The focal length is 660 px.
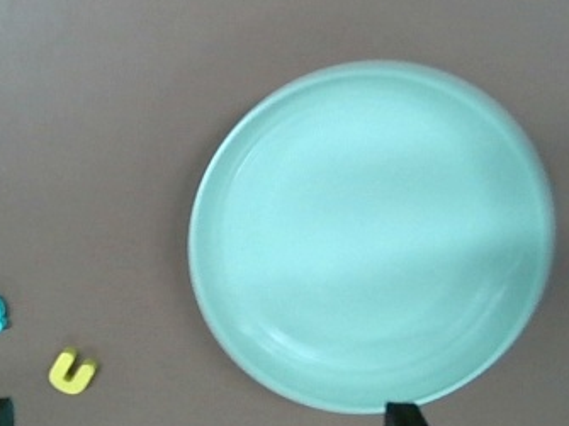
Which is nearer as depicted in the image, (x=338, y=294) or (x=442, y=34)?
(x=442, y=34)

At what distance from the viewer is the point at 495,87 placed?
0.374m

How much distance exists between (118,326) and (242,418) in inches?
3.81

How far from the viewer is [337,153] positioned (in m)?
0.375

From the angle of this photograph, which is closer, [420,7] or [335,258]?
[420,7]

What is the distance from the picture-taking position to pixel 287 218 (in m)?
0.383

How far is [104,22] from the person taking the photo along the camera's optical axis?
1.179 ft

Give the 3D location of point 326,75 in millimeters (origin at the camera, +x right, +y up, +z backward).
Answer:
(22, 73, -346)

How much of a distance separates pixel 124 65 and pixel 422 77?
16.4 cm

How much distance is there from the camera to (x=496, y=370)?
413 millimetres

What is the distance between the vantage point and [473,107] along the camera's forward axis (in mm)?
354

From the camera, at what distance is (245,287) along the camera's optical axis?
38.9cm

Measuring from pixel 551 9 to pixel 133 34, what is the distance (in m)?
0.233

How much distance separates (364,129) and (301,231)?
69 millimetres

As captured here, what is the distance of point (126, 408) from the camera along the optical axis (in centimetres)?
41.3

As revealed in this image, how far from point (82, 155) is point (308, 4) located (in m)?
0.155

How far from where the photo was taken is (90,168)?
1.240 feet

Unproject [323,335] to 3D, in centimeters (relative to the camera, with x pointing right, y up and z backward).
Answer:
(2.3, -7.3, -40.0)

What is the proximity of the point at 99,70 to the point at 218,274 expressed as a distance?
13.5 centimetres

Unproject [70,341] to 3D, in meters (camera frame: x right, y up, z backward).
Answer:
(-0.132, -0.079, -0.402)

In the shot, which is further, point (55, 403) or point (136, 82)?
point (55, 403)
